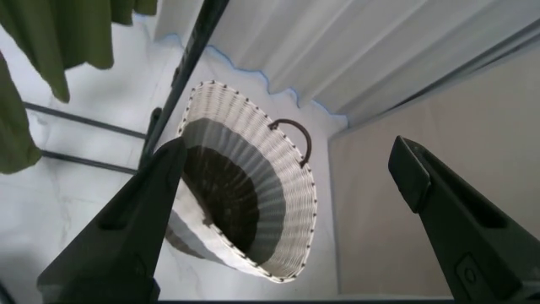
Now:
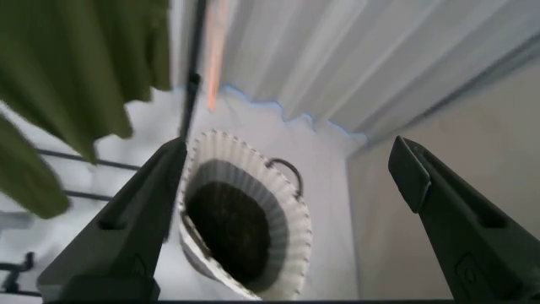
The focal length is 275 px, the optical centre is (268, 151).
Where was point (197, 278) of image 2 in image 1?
[173, 254]
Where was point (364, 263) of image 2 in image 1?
[344, 242]
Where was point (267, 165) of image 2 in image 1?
[271, 126]
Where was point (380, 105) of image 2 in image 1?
[368, 86]
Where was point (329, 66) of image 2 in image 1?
[327, 36]
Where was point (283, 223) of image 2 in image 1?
[279, 194]
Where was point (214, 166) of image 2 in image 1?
[203, 128]
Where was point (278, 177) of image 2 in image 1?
[282, 141]
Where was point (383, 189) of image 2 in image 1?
[367, 169]
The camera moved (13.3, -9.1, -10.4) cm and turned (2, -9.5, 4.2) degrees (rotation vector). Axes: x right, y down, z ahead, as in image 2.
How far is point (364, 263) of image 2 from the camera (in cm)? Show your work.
Match in image 1: (344, 242)
Lens distortion: small
Corrected for the turn = (344, 242) rotated by (-2, 9.5, -4.2) degrees = (405, 251)
Parallax in x = 405 - 364 = 41 px
Pixels from centre = 405 - 268 = 137 px
Depth = (focal length * move right - pixels from centre * move ahead) / parallax = (275 * 13.3 - 137 * (-10.4)) / 41 = (3657.5 - (-1424.8)) / 41 = 5082.3 / 41 = 124.0 cm
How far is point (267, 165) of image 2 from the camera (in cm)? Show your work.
Match in image 1: (271, 126)
Lens distortion: small
Corrected for the turn = (271, 126) rotated by (-2, 9.5, -4.2) degrees = (315, 134)
Parallax in x = 315 - 267 = 48 px
Pixels from centre = 315 - 268 = 47 px
Depth = (focal length * move right - pixels from centre * move ahead) / parallax = (275 * 13.3 - 47 * (-10.4)) / 48 = (3657.5 - (-488.8)) / 48 = 4146.3 / 48 = 86.4 cm
